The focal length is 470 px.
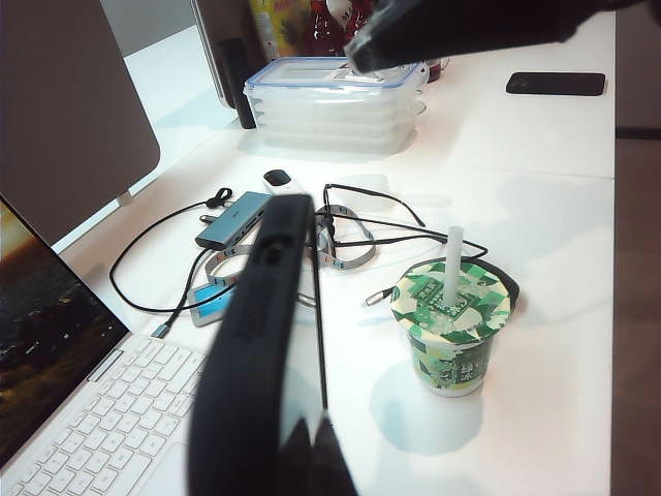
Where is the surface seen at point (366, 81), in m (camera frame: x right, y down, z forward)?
(0.041, -0.261, 0.729)

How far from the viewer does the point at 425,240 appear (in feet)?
1.923

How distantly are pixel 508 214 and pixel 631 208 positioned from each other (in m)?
1.450

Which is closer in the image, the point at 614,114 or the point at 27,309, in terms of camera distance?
the point at 27,309

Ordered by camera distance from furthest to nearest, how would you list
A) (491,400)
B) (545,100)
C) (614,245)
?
1. (545,100)
2. (614,245)
3. (491,400)

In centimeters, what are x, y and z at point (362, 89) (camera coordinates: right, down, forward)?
(3.4, -24.3, 71.3)

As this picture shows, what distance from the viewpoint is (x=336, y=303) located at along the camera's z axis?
52.3 cm

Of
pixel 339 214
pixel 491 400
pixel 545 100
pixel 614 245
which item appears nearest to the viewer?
pixel 491 400

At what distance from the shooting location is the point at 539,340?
445 millimetres

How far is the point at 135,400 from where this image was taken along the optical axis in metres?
0.448

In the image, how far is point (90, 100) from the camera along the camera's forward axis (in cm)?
67.0

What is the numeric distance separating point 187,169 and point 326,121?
26.5 centimetres

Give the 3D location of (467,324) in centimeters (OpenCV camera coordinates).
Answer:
(9.6, 5.7, 35.2)

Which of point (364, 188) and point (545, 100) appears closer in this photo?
point (364, 188)

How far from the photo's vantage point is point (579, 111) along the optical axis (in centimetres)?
79.7

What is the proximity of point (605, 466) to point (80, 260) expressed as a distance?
655mm

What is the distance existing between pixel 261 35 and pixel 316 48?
11.4 cm

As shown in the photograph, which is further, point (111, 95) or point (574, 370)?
point (111, 95)

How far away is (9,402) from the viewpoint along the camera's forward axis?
1.383 feet

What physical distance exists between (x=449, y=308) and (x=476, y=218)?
0.269 metres

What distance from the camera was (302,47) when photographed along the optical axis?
96.4 centimetres

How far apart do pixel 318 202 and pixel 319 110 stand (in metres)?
0.174

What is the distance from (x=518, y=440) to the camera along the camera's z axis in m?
0.374
